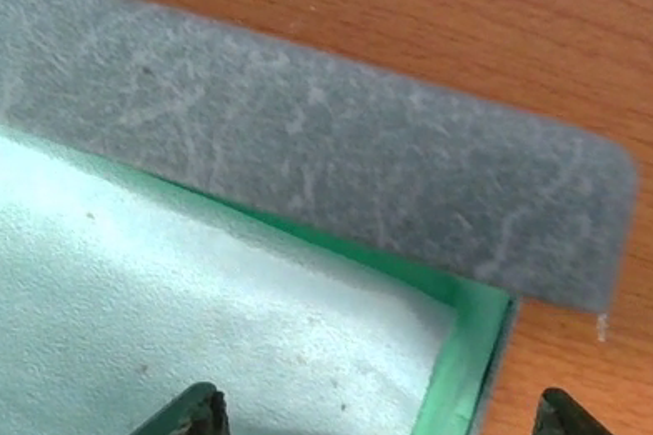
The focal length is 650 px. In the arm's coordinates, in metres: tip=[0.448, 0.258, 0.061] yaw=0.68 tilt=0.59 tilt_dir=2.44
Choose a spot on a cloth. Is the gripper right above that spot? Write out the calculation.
Cloth: pixel (34, 289)
Where the gripper would land: (404, 364)
Error right in the image ≈ -0.083 m
Error up in the image ≈ 0.015 m
Image right, in the arm's axes = (cos(yaw), sin(yaw)) = (cos(0.68), sin(0.68)) = (0.778, 0.629)
Image up, in the arm's axes = (-sin(yaw), cos(yaw)) = (-0.629, 0.778)
Move = error right * image right + error up * image up = -0.083 * (0.778, 0.629) + 0.015 * (-0.629, 0.778) = (-0.074, -0.041) m
Target = tip + move = (0.448, 0.258) + (-0.074, -0.041) = (0.374, 0.217) m
Distance to move = sqrt((-0.074)^2 + (-0.041)^2) = 0.085 m
Lined up (within 0.02 m)? 0.085 >= 0.02, so no
